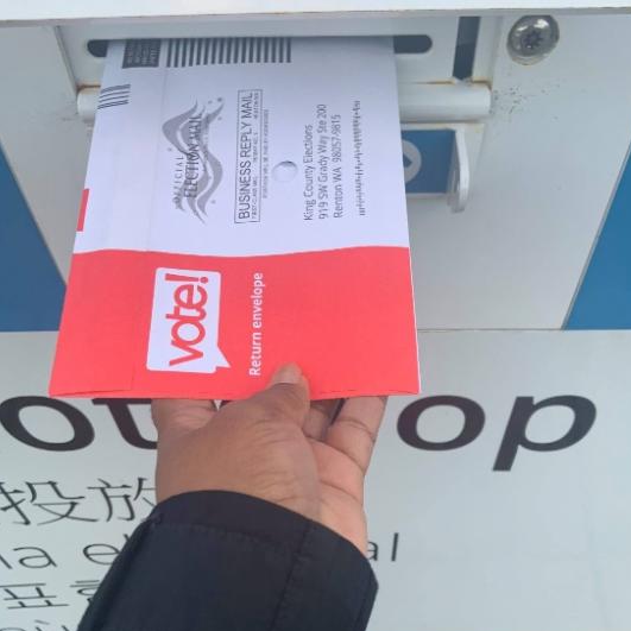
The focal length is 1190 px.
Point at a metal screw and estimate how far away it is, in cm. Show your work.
Location: (532, 38)
Endpoints: (511, 56), (555, 20)
Span in pixels = √((555 - 511)² + (56 - 20)²) = 57 px
Real span ≈ 2.7 cm
Distance = focal length · real span / span in pixels = 1190 · 2.7 / 57 = 56.4 cm
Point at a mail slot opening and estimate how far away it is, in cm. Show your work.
Location: (401, 44)
Endpoints: (87, 49), (431, 44)
Span in pixels = √((431 - 87)² + (49 - 44)²) = 344 px
Real span ≈ 17.5 cm
Distance = focal length · real span / span in pixels = 1190 · 17.5 / 344 = 60.5 cm
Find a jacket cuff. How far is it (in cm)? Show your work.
Location: (239, 593)
Endpoints: (108, 574), (367, 614)
Span in pixels = √((367 - 108)² + (614 - 574)²) = 262 px
Real span ≈ 12.6 cm
Distance = focal length · real span / span in pixels = 1190 · 12.6 / 262 = 57.2 cm
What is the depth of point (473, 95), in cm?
58.7
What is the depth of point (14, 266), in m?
0.67
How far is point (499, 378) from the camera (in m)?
0.75
